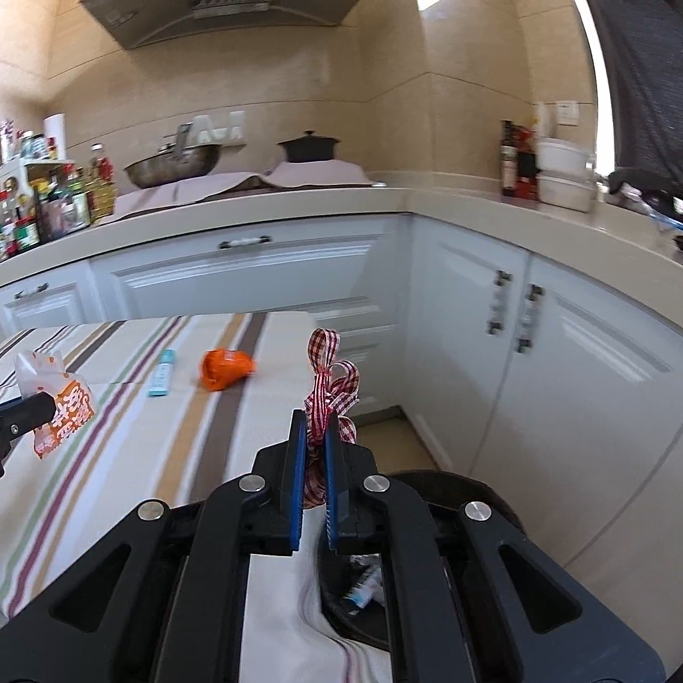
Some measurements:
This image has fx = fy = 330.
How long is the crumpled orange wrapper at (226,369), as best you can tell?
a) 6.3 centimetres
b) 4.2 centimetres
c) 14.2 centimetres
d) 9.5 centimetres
a

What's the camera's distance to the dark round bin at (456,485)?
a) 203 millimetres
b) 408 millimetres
b

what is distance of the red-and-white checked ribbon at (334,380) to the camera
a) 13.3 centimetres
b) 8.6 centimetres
a

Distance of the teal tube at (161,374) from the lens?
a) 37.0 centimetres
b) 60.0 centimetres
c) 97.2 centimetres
a

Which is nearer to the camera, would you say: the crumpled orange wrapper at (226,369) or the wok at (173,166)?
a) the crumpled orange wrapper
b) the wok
a

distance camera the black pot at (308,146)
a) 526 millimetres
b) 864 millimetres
b

